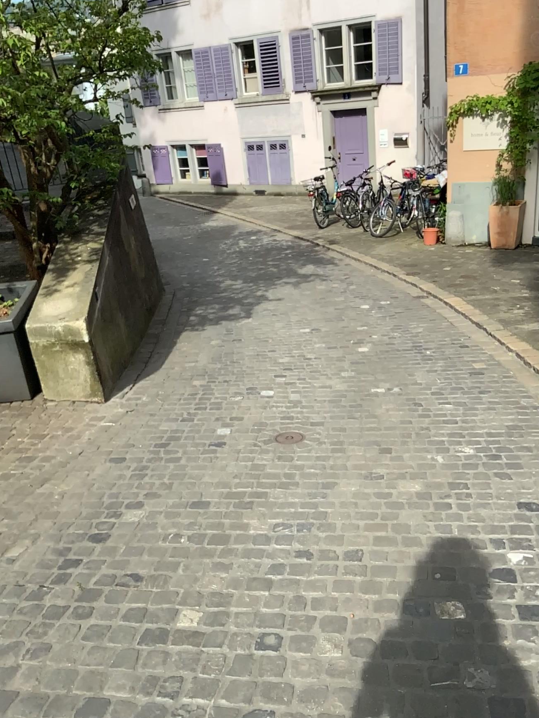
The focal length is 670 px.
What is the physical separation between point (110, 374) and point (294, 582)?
263 cm

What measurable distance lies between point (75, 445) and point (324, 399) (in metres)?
1.59

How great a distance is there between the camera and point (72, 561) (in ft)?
9.03

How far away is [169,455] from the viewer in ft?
12.1

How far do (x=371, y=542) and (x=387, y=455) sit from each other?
2.80 feet

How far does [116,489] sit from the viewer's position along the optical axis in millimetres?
3341

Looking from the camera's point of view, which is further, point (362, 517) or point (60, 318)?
point (60, 318)

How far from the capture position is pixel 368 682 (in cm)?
199

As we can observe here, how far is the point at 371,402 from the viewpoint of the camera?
4288 mm

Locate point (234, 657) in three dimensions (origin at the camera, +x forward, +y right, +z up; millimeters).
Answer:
(2144, -112, -963)

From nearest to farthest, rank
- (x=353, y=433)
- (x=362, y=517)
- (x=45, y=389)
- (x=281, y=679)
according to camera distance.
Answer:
(x=281, y=679) < (x=362, y=517) < (x=353, y=433) < (x=45, y=389)

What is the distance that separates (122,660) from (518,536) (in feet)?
5.19

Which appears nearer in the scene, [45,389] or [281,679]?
[281,679]

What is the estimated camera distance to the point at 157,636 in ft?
7.47

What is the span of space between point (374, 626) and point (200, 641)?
59 cm

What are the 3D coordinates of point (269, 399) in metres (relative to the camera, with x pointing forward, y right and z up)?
(4.45, 0.00, -0.27)

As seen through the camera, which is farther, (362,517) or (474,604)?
(362,517)

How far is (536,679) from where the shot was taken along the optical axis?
1955 millimetres

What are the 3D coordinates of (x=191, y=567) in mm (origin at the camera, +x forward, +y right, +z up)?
(2649, -311, -829)

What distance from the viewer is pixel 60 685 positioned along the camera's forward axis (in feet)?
6.86

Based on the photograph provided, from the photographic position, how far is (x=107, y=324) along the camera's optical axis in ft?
15.9

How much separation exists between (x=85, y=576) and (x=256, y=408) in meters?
1.86

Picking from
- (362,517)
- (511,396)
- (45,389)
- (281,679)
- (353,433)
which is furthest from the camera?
(45,389)
